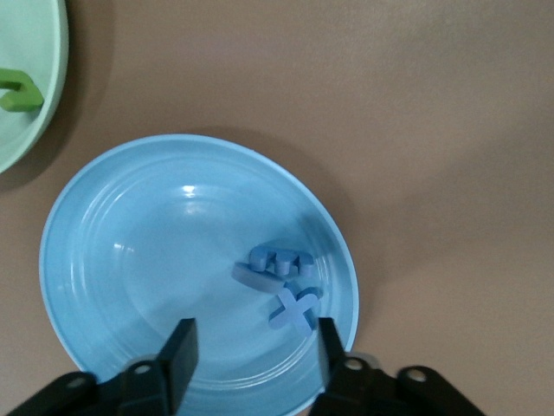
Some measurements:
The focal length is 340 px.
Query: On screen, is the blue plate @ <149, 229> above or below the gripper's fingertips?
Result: Above
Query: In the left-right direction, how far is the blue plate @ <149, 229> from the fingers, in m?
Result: Left: 0.074 m
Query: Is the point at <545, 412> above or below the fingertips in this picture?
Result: Below
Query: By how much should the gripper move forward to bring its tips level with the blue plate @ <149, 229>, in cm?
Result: Roughly 6.1 cm
